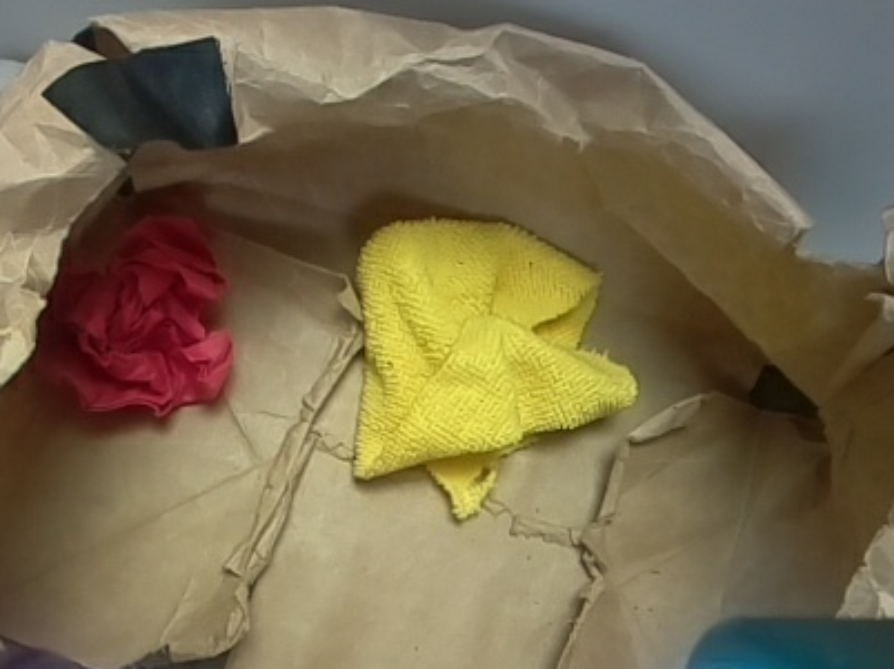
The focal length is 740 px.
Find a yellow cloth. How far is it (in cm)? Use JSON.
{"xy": [481, 358], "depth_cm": 23.1}
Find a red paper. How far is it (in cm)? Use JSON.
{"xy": [141, 318], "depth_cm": 22.2}
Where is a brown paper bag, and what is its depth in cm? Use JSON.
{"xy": [792, 272], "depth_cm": 18.3}
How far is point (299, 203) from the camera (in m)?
0.27
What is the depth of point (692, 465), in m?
0.26
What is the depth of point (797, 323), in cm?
19.4
